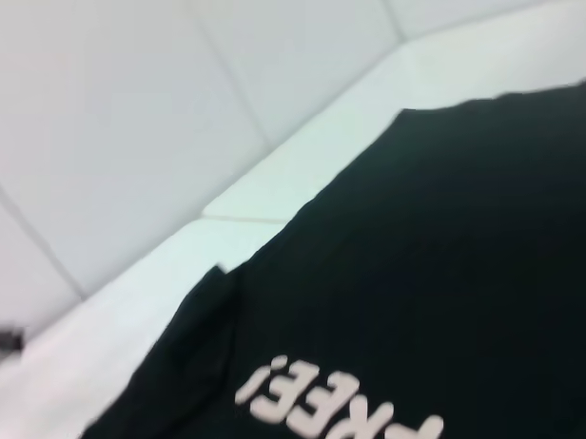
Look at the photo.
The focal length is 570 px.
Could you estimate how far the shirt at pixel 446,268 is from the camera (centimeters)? 48.0
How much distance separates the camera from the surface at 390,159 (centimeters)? 73.2
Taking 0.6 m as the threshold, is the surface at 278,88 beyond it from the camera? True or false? True.
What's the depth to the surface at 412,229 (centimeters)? 56.0
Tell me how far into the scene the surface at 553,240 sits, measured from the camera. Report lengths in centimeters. 44.7
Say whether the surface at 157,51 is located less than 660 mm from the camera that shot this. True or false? False.
